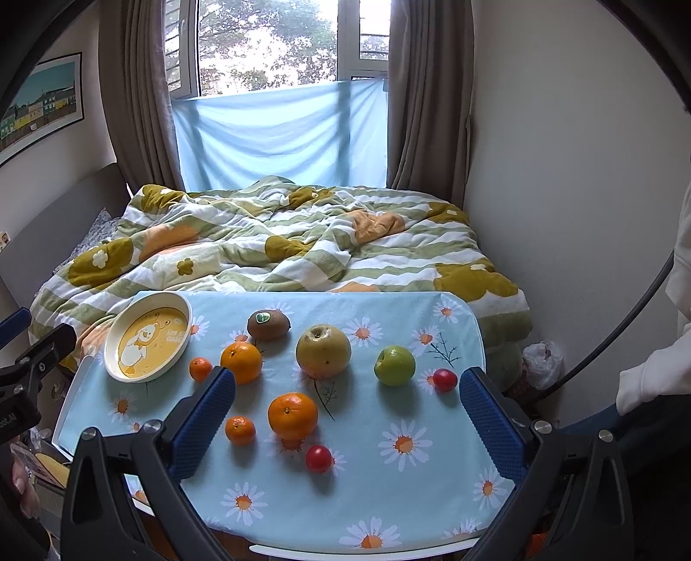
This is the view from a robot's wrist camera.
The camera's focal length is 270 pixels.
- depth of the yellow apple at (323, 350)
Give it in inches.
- 12.5in, roughly.
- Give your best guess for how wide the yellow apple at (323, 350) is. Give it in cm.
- I'd say 7.2cm.
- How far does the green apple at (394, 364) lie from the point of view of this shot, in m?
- I'd estimate 0.316m.
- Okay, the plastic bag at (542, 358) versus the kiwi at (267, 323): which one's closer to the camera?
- The closer one is the kiwi.
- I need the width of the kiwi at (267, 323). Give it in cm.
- My estimate is 4.7cm.
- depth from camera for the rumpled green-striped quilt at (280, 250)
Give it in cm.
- Around 83.3cm.
